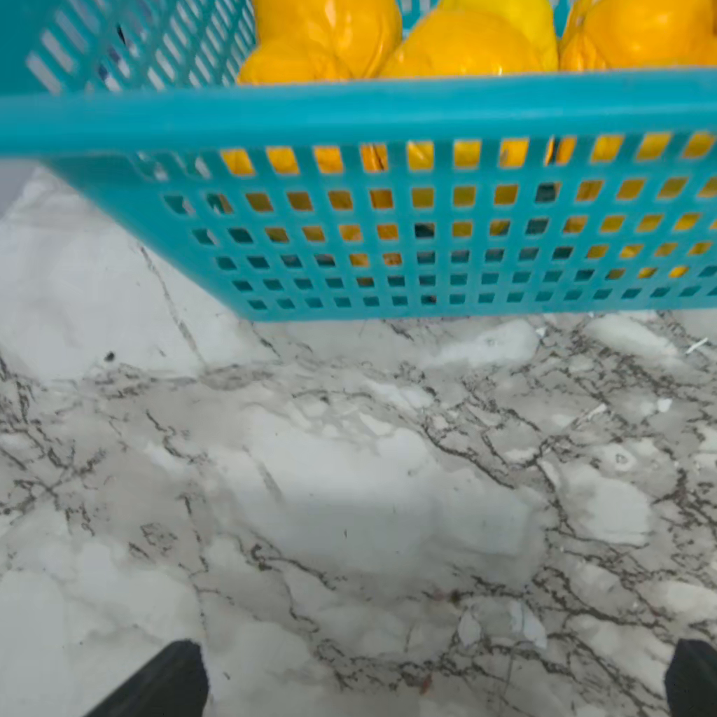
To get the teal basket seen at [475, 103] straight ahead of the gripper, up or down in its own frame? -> up
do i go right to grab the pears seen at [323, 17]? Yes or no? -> no
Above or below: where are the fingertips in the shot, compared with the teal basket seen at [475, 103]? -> below
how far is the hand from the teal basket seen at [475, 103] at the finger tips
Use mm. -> about 102 millimeters
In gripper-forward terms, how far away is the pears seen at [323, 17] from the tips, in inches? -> about 7 inches
